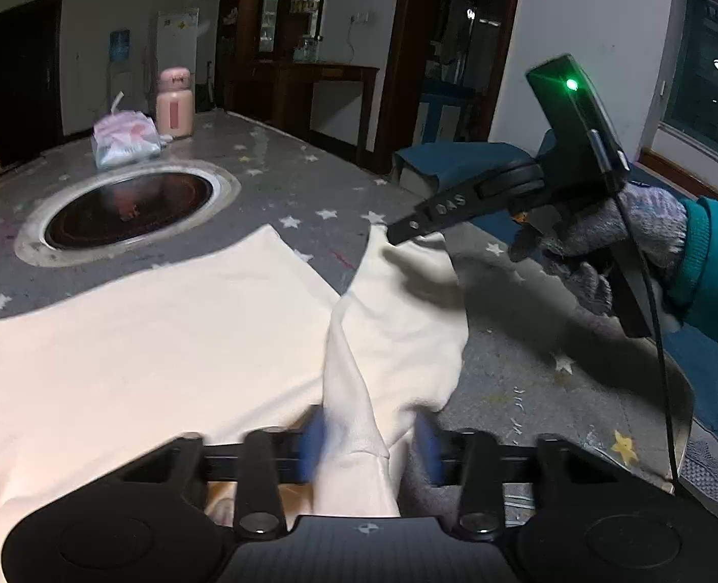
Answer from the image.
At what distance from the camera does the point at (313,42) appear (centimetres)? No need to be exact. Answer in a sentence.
The point at (313,42) is at a depth of 236 cm.
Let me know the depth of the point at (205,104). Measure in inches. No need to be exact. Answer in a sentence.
From the lens, the point at (205,104) is about 155 in away.
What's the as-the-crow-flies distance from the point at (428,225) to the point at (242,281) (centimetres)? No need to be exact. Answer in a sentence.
In the real scene, the point at (428,225) and the point at (242,281) are separated by 14 cm, point to point.
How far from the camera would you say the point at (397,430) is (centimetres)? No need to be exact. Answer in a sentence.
The point at (397,430) lies at roughly 18 cm from the camera.
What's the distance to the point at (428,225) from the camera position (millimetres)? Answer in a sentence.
In camera coordinates, the point at (428,225) has a depth of 243 mm.
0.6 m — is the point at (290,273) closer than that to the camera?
yep
